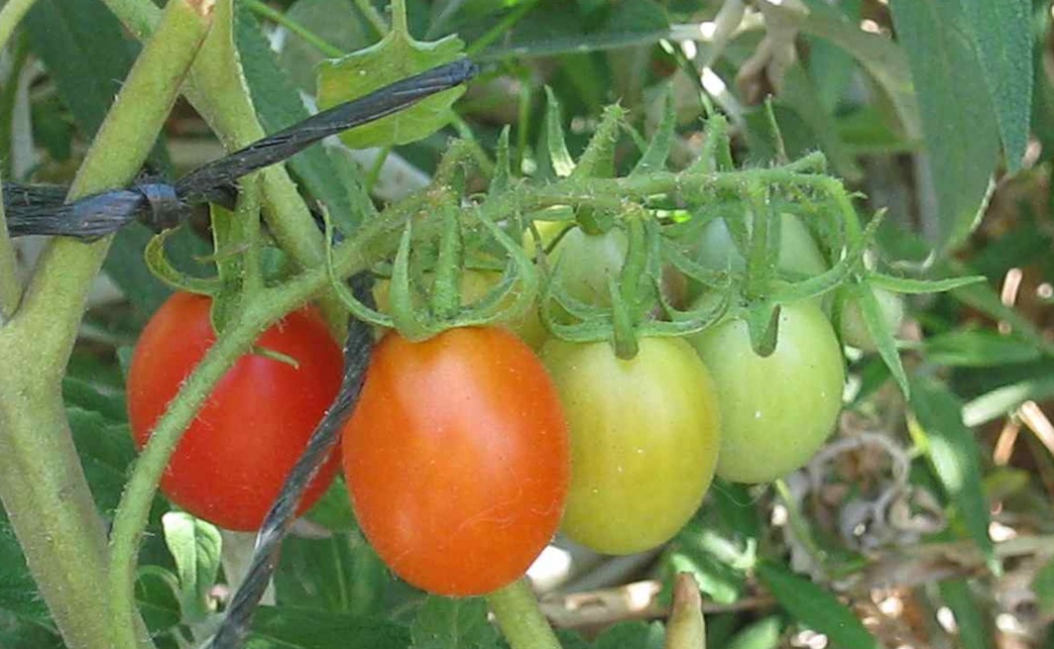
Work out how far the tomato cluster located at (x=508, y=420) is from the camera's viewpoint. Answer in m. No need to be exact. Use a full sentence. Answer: The tomato cluster located at (x=508, y=420) sits 0.31 m from the camera.
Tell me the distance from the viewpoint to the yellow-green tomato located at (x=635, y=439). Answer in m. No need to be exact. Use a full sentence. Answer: The camera is separated from the yellow-green tomato located at (x=635, y=439) by 0.33 m.
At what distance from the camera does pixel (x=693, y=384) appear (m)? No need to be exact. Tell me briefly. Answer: Along the camera's viewing axis, pixel (x=693, y=384) is 0.33 m out.
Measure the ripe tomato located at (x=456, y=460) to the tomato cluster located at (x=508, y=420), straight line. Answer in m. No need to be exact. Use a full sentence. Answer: From the ripe tomato located at (x=456, y=460) to the tomato cluster located at (x=508, y=420) it is 0.01 m.
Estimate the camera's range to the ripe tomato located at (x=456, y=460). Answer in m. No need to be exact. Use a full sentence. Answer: The distance from the camera to the ripe tomato located at (x=456, y=460) is 0.31 m.
